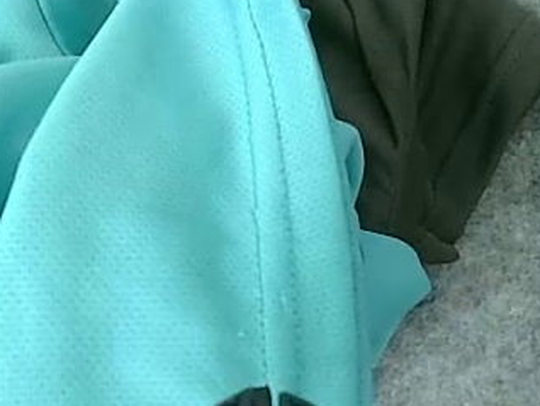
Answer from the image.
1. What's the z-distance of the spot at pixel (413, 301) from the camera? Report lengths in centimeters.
Looks like 20.0cm.
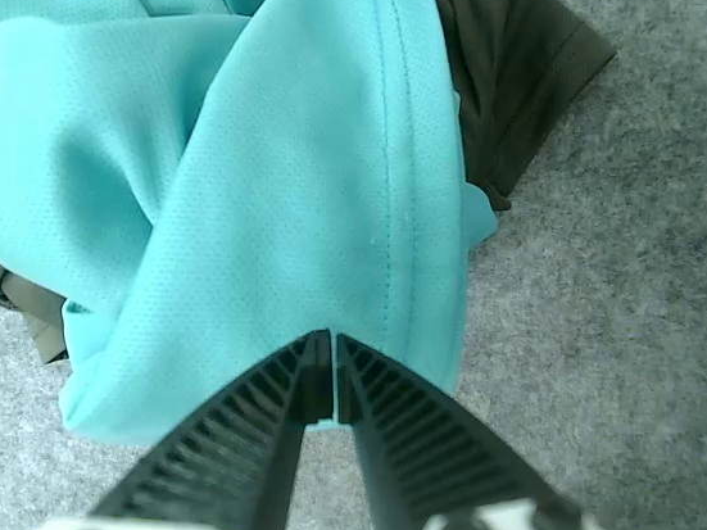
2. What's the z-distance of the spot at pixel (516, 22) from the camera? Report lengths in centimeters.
Looks like 23.7cm.
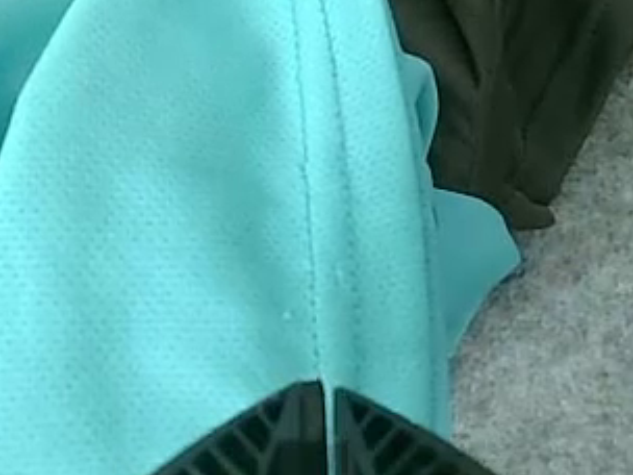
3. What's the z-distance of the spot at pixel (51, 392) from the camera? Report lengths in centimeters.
Looks like 13.3cm.
